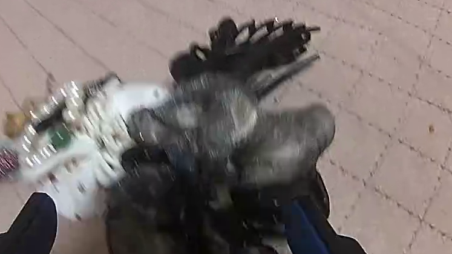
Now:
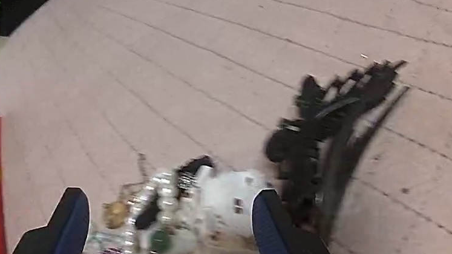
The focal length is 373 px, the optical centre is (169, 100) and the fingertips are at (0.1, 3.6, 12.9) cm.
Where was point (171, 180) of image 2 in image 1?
[79, 87]
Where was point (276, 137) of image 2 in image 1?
[183, 60]
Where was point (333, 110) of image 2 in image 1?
[241, 51]
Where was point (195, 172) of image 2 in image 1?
[104, 83]
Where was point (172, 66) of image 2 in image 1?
[96, 6]
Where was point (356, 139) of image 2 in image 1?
[260, 85]
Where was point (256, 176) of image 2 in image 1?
[161, 91]
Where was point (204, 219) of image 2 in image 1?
[108, 121]
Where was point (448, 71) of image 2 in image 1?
[354, 45]
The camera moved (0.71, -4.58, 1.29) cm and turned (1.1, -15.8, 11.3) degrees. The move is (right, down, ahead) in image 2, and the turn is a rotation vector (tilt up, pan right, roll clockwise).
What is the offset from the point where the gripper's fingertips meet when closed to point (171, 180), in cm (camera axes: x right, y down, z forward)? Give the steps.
Same point in image 1: (79, 87)
Lens distortion: small
Without the rotation = (79, 87) rotated by (-1.1, 15.8, -11.3) degrees = (183, 102)
Disparity in y = 102 - 180 = -78 px
Pixels from centre = 102 - 100 = 2 px
Depth = (focal length * move down - pixels from centre * move ahead) / disparity = (373 * (-4.58) - 2 * 1.29) / (-78) = (-1708.34 - 2.58) / (-78) = -1710.92 / (-78) = 21.9 cm
Right of the camera = (x - centre x) * depth / focal length = (171 - 169) * 21.9 / 373 = 0.1 cm
Down from the camera = (y - centre y) * depth / focal length = (180 - 100) * 21.9 / 373 = 4.7 cm
Offset = (right, down, depth) - fingertips = (0.1, 4.7, 21.9) - (0.1, 3.6, 12.9) = (0.0, 1.1, 9.0) cm
Would closing now pinch that exact spot? no
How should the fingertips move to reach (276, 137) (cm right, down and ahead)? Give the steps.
Same point in image 1: (183, 60)
Lens distortion: small
Without the rotation = (183, 60) rotated by (-1.1, 15.8, -11.3) degrees = (281, 53)
Disparity in y = 53 - 137 = -84 px
Pixels from centre = 53 - 100 = -47 px
Depth = (focal length * move down - pixels from centre * move ahead) / disparity = (373 * (-4.58) - (-47) * 1.29) / (-84) = (-1708.34 - (-60.63)) / (-84) = -1647.71 / (-84) = 19.6 cm
Right of the camera: about 5.8 cm
Down from the camera: about 2.0 cm
Offset = (right, down, depth) - fingertips = (5.8, 2.0, 19.6) - (0.1, 3.6, 12.9) = (5.7, -1.6, 6.7) cm
Would closing now pinch that exact spot? no
